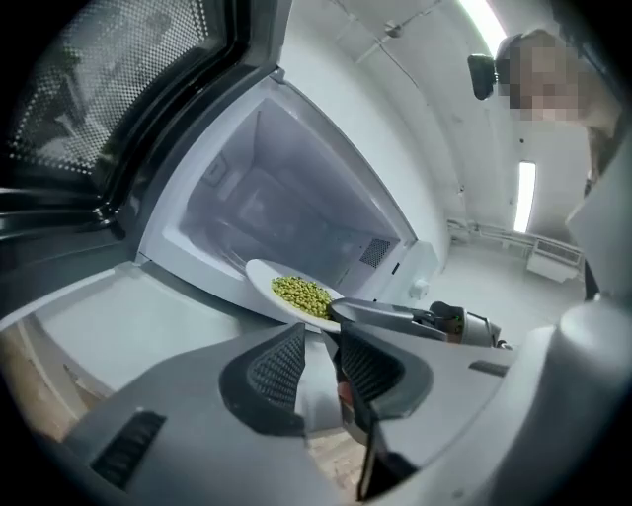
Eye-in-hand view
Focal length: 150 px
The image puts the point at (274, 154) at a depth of 23.7 cm.
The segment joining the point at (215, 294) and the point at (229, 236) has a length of 22.2 cm.
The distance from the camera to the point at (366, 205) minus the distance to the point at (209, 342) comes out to 10.7 cm.
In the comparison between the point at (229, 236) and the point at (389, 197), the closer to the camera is the point at (389, 197).
